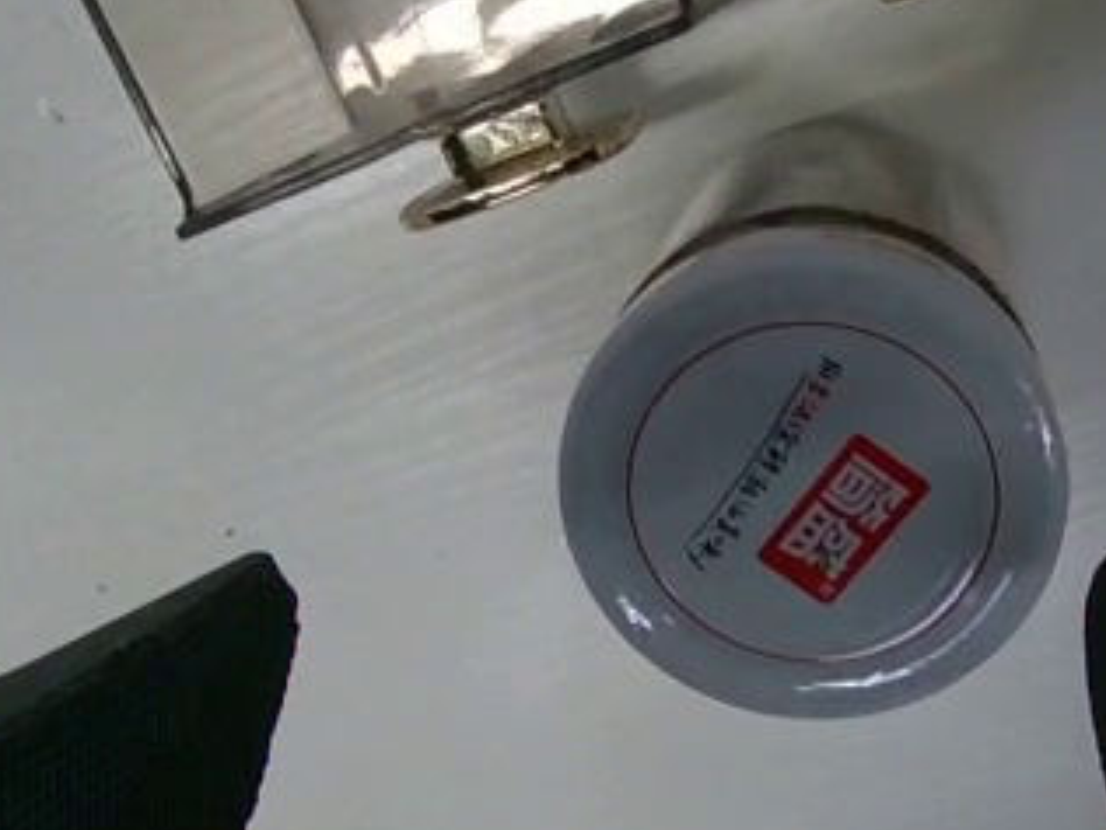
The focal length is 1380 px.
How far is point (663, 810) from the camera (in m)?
0.294
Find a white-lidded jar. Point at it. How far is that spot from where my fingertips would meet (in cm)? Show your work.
Where the fingertips would meet: at (679, 573), depth ≈ 14.9 cm
White-lidded jar: at (810, 474), depth ≈ 16.2 cm
Forward = object depth − fingertip depth = 16.2 − 14.9 = 1.3 cm
Right of the fingertips ≈ 1.5 cm
Down from the fingertips ≈ -1.0 cm
Straight-line distance = √(forward² + right² + down²) = √(1.3² + 1.5² + (-1.0)²) = 2.2 cm
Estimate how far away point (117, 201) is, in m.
0.258
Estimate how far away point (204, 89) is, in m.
0.250
